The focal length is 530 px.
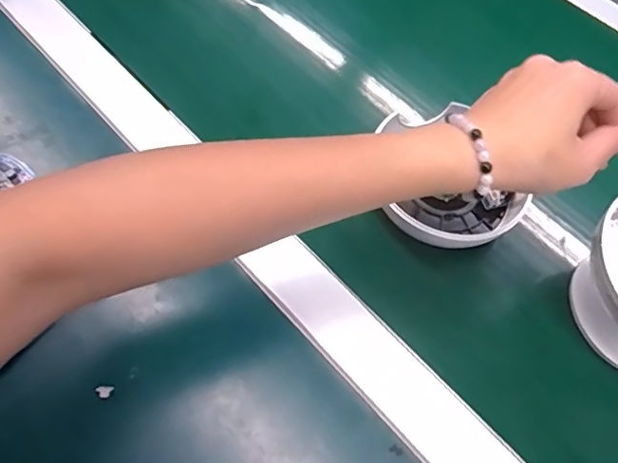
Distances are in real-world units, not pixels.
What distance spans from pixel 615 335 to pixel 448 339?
14.8 centimetres

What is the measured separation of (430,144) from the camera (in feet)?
0.79

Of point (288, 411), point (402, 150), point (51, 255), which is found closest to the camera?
point (51, 255)

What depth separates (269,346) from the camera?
1.131ft

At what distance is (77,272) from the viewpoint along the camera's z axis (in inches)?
8.88

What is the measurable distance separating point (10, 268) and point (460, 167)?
0.19m

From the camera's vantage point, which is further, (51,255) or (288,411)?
(288,411)

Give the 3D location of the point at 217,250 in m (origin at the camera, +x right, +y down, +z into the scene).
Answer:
(-0.040, 0.007, 0.248)

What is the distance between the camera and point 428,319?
1.519ft

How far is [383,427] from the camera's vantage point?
323mm

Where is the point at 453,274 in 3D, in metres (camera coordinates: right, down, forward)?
(0.121, 0.034, 0.435)

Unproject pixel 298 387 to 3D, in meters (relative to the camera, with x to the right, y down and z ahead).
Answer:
(-0.004, 0.091, 0.332)

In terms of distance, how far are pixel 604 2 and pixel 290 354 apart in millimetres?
626

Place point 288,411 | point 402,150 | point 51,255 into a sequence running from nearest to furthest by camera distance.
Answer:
1. point 51,255
2. point 402,150
3. point 288,411

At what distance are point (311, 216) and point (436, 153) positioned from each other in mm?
66

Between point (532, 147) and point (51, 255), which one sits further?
point (532, 147)

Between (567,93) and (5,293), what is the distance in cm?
25.6

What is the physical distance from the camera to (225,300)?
36.4 cm

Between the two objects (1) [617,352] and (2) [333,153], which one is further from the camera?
(1) [617,352]

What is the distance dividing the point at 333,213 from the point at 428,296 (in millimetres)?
223

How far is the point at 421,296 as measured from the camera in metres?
0.45

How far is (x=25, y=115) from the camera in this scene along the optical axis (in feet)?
1.39

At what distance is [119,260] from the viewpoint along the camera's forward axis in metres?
0.23
